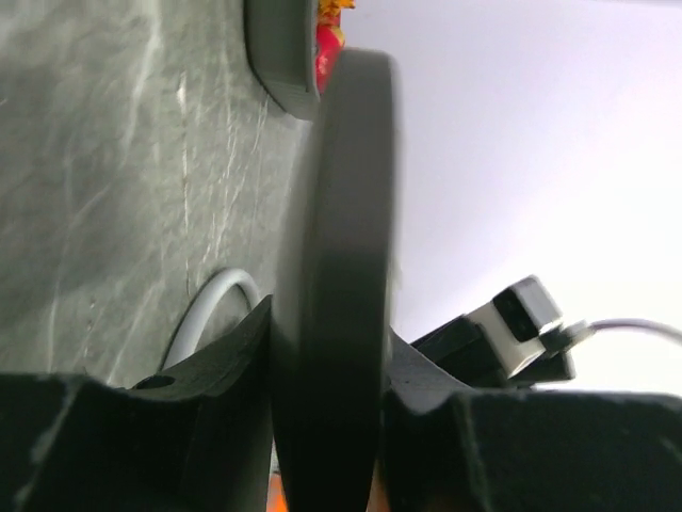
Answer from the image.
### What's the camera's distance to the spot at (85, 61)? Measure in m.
I'd say 0.158 m.

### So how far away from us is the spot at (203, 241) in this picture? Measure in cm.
About 30.2 cm.

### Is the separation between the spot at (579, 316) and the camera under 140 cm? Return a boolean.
True

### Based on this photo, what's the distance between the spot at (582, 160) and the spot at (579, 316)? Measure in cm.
35.1 cm or so.

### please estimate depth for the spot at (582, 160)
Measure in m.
Around 0.868 m.

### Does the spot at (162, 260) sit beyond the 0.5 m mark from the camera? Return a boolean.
False

